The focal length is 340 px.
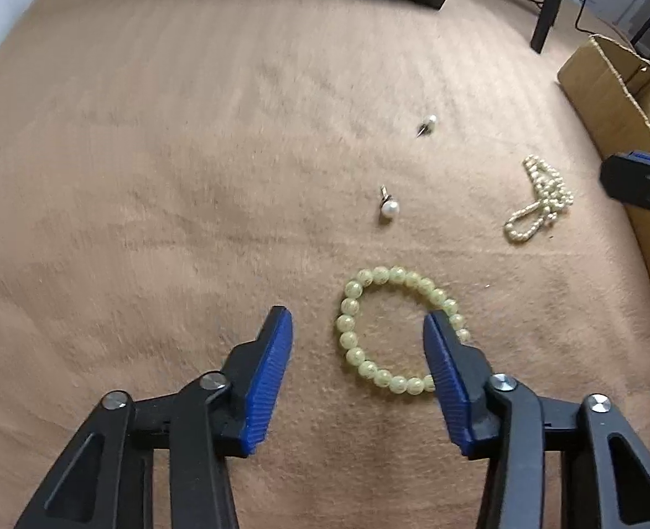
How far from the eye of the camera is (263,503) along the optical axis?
0.119 m

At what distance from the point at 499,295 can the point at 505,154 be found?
96 mm

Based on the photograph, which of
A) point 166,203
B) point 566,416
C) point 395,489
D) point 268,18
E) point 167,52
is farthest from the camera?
point 268,18

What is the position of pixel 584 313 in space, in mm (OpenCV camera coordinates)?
(154, 34, 160)

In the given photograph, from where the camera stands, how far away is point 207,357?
0.445ft

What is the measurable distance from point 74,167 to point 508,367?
257 millimetres

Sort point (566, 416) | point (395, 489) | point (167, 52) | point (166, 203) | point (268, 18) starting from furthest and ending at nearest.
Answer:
point (268, 18)
point (167, 52)
point (166, 203)
point (395, 489)
point (566, 416)

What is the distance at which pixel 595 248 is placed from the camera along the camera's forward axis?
17.5 cm

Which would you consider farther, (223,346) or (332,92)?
(332,92)

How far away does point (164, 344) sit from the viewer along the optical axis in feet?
0.441

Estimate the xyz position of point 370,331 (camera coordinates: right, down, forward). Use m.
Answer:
(0.019, 0.029, 0.147)

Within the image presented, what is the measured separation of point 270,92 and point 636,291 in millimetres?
288

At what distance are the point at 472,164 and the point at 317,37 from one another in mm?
141

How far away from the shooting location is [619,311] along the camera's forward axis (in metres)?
0.163

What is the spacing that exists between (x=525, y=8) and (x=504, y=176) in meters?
0.328

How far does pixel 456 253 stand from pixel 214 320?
4.68 inches

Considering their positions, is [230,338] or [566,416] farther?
[230,338]

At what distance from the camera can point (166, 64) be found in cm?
18.1

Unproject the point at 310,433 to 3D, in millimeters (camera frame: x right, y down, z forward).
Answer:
(-7, 71, 131)

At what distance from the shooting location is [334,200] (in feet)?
0.539

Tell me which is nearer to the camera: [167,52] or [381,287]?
[381,287]

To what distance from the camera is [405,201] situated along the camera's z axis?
16.9 centimetres

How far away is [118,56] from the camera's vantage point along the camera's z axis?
0.180m
